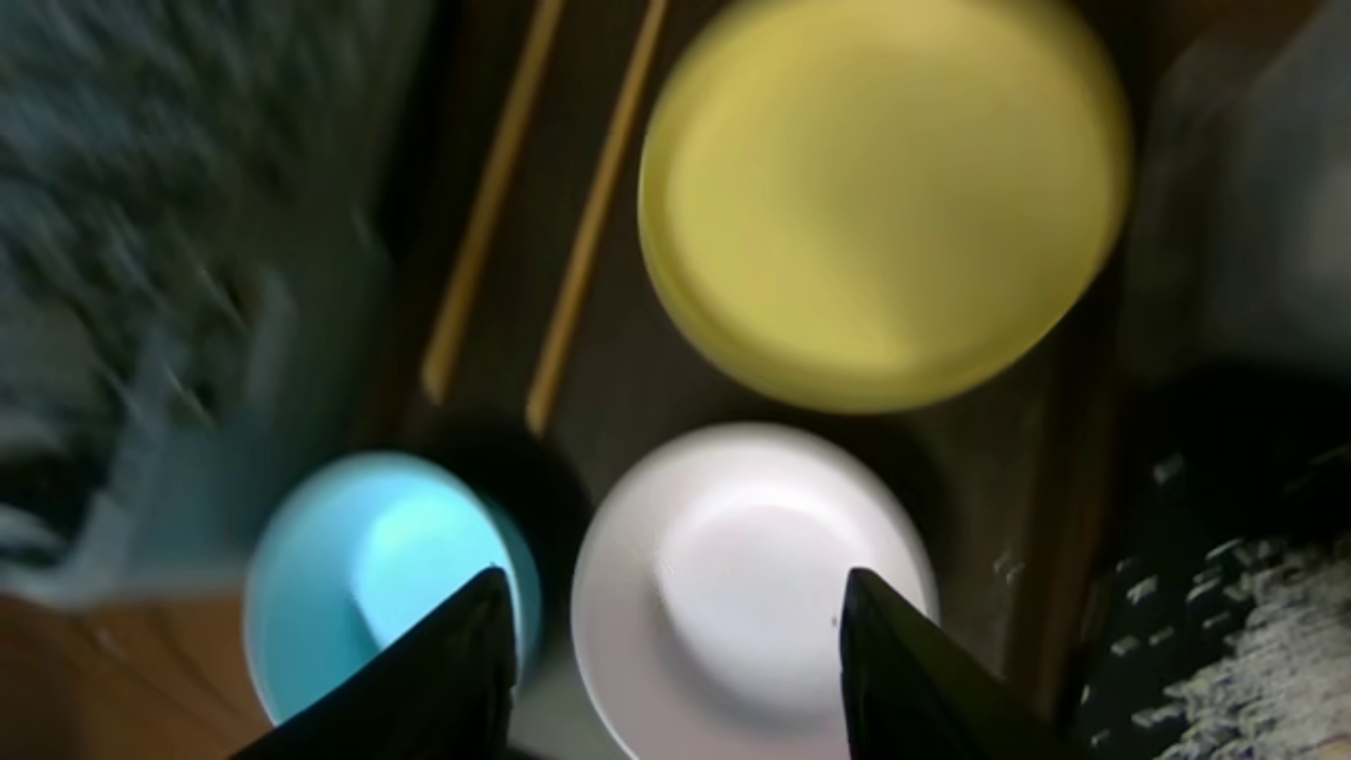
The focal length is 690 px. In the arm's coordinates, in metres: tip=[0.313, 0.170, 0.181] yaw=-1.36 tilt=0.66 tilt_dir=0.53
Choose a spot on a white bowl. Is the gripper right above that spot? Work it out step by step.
White bowl: pixel (739, 524)
Spot straight below the gripper: (780, 552)
Gap right in the image ≈ -0.015 m
Gap up in the image ≈ 0.010 m
Image right, in the arm's axes = (cos(yaw), sin(yaw)) = (cos(-1.36), sin(-1.36)) = (0.209, -0.978)
Image up, in the arm's axes = (-sin(yaw), cos(yaw)) = (0.978, 0.209)
Move = gap right × image right + gap up × image up = -0.015 × (0.209, -0.978) + 0.010 × (0.978, 0.209) = (0.007, 0.017) m
Target = tip + move = (0.313, 0.170) + (0.007, 0.017) = (0.320, 0.187) m
Length of the move = √(0.007² + 0.017²) = 0.018 m
Lined up (within 0.02 m)? 0.018 < 0.02, so yes
